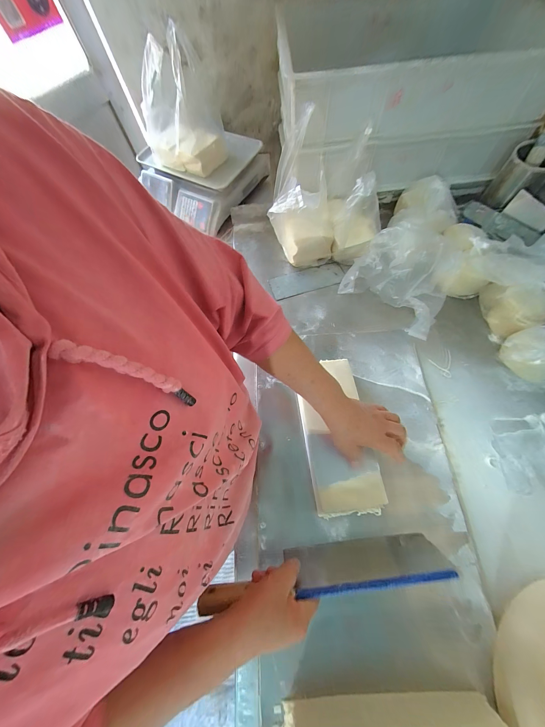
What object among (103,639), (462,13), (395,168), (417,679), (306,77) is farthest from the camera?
(462,13)

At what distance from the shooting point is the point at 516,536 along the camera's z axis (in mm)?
423

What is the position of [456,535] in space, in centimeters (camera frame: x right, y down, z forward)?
(30.1, 28.1, 41.5)

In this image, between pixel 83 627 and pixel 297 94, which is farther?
pixel 297 94

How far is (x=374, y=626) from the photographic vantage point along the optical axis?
0.38 metres

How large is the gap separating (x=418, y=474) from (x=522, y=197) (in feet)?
2.29

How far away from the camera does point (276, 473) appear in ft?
1.56

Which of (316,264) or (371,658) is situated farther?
(316,264)

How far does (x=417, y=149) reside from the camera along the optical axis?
0.62 metres

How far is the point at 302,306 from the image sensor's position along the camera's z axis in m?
0.62

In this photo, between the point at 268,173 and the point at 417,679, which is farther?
the point at 268,173

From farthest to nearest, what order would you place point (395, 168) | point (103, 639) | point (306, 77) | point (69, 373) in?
point (395, 168)
point (306, 77)
point (103, 639)
point (69, 373)

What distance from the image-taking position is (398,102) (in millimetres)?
539

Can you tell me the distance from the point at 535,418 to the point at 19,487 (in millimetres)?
735

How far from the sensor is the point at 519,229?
0.60 metres

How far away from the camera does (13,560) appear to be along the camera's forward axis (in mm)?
112

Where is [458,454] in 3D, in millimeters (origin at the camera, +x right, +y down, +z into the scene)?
(355, 172, 483)

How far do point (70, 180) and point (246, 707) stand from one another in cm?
63.6

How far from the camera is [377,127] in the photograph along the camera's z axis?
571 millimetres

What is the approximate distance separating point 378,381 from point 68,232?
52.2 centimetres

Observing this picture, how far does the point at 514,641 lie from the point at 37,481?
0.58 metres

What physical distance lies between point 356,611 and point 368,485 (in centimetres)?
19.0

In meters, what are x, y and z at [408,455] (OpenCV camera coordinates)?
(0.250, 0.168, 0.465)
